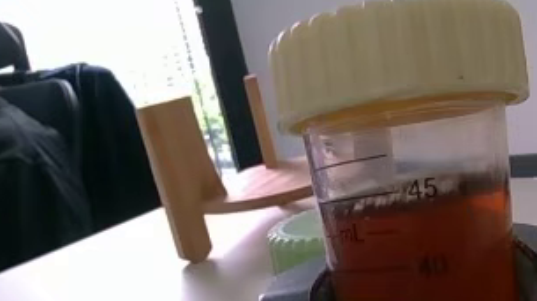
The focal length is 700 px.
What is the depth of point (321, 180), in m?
0.089
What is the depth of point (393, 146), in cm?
8.2
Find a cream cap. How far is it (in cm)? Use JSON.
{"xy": [426, 44], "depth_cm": 7.6}
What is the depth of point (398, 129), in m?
0.082
